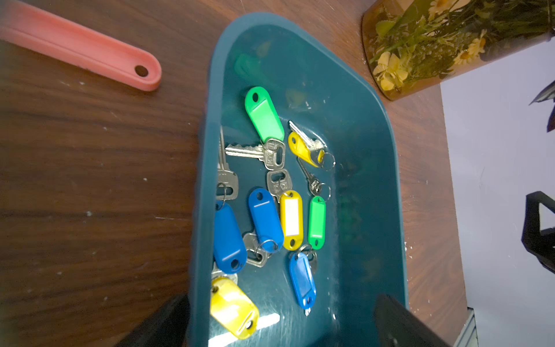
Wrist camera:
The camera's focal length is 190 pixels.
Along the gripper's forward direction, how far do the fingertips have left to the keys (millimetres)? A rough figure will do. -> approx. 67 millimetres
Is the pink scoop positioned less than 360 millimetres from the arm's fingertips? Reply YES or NO. -> YES
sideways and vertical correction to aim the gripper at the box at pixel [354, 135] (millimetres)? A rough figure will do. -> right 74 millimetres / up 45 millimetres
With 50 millimetres more along my pointing direction, would I still be short of the box? Reply YES or NO. -> YES
